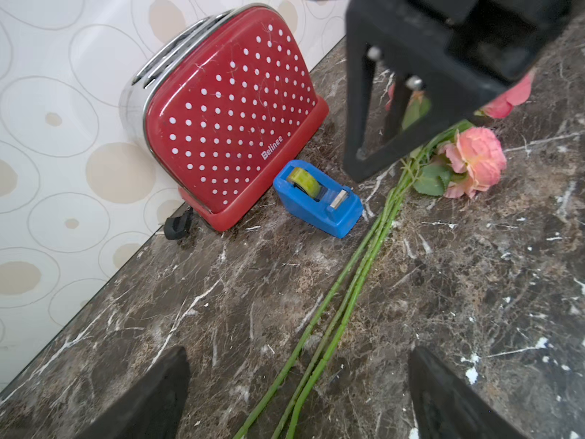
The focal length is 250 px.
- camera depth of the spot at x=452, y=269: 24 cm.
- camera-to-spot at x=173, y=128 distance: 28 cm.
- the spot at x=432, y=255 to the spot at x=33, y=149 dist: 55 cm.
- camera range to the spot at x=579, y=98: 27 cm.
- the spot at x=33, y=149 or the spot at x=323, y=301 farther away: The spot at x=33, y=149.
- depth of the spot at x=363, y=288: 26 cm.
